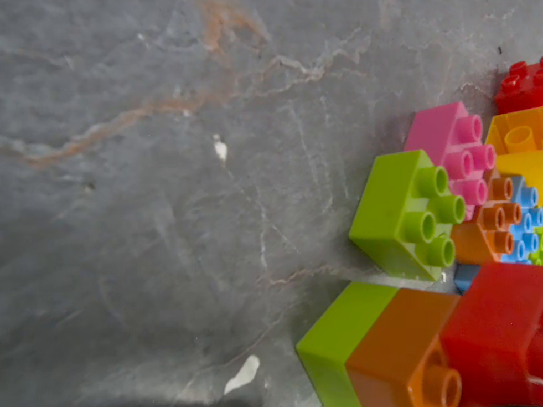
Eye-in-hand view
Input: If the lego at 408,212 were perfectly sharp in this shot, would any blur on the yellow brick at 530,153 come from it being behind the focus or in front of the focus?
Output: behind the focus
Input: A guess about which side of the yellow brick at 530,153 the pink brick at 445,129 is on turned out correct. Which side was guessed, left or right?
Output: left
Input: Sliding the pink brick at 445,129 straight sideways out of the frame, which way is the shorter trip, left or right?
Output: right
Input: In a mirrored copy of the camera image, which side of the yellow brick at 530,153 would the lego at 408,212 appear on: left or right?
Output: right
